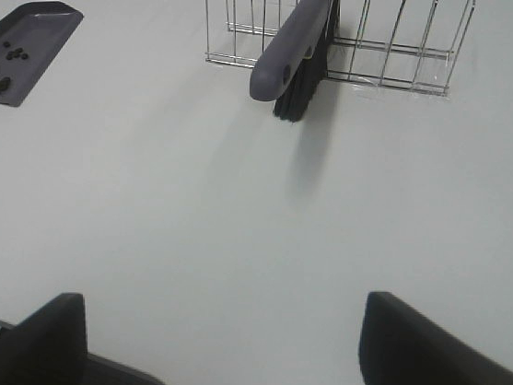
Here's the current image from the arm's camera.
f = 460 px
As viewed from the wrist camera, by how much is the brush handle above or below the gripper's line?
6.3 cm up
